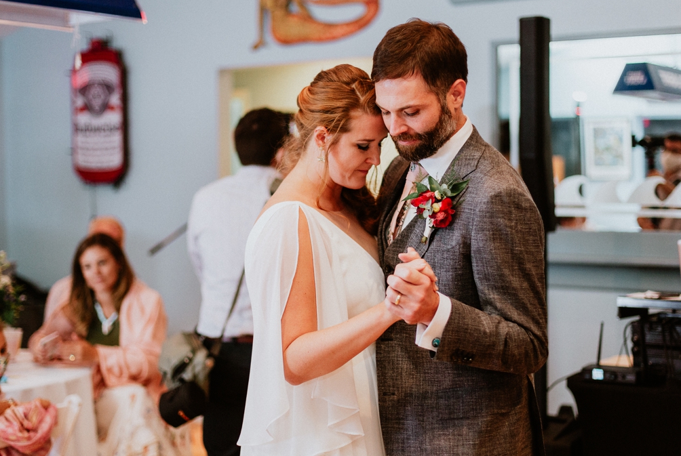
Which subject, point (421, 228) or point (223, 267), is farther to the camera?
point (223, 267)

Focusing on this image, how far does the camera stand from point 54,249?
21.9 feet

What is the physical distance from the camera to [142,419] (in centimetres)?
342

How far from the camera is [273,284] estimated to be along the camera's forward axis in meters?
1.63

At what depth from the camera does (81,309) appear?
3738mm

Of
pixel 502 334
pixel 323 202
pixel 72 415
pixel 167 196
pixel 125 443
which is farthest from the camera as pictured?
pixel 167 196

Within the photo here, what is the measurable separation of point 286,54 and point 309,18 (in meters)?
0.31

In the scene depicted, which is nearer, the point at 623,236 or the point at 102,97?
the point at 623,236

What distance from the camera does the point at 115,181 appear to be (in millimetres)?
6125

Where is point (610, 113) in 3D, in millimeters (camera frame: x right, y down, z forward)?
(1570, -666, 4304)

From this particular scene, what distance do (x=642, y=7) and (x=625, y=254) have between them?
1.38 metres

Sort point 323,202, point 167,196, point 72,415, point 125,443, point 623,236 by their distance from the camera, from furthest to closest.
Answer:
point 167,196 → point 623,236 → point 125,443 → point 72,415 → point 323,202

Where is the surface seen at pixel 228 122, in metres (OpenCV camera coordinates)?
(-0.87, -0.81, 5.73)

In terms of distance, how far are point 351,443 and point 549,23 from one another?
1.98 m

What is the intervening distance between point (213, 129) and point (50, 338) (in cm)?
270

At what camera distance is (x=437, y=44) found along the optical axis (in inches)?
62.6

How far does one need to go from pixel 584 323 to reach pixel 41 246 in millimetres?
4842

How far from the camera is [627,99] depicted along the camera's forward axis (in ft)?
13.9

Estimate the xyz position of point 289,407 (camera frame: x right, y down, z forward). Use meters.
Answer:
(-0.12, 0.42, 1.71)

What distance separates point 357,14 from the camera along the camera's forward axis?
5.01 metres

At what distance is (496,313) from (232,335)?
5.61 feet

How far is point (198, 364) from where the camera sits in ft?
9.05

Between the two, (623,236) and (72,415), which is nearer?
(72,415)
